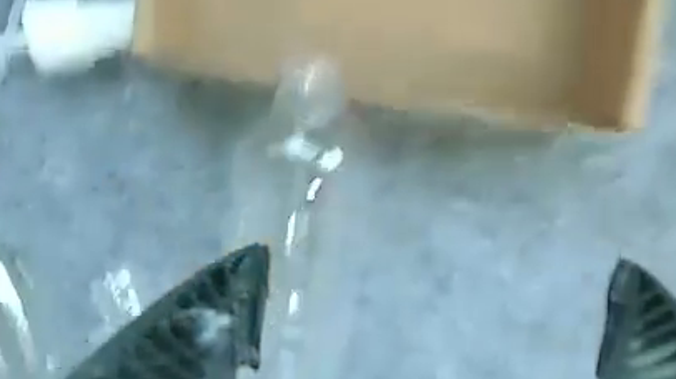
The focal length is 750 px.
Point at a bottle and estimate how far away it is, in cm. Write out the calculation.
Location: (288, 167)
Endpoints: (228, 232), (340, 232)
Span in the image = 340 - 228 = 112 px
True span ≈ 3.9 cm
Depth = focal length · true span / span in the image = 750 · 3.9 / 112 = 26.1 cm
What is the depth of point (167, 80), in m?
0.26
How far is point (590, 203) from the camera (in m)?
0.26
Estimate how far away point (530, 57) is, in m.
0.26
